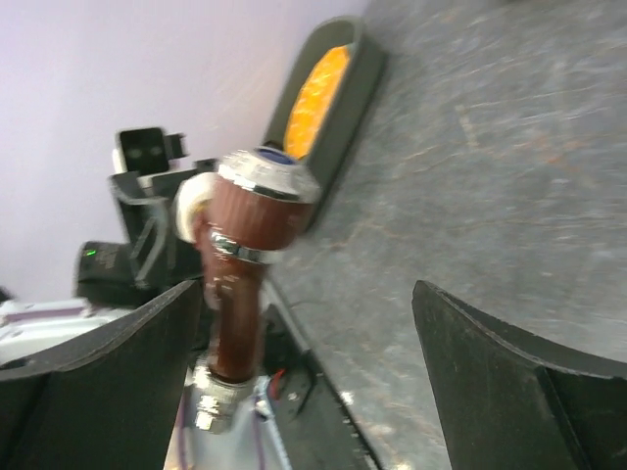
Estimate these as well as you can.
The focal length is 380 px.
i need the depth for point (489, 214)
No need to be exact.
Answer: Roughly 32 cm.
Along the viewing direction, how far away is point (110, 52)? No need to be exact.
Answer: Estimated at 62 cm.
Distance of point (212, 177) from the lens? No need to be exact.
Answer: Approximately 24 cm.
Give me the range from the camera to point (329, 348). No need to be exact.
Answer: Approximately 47 cm.
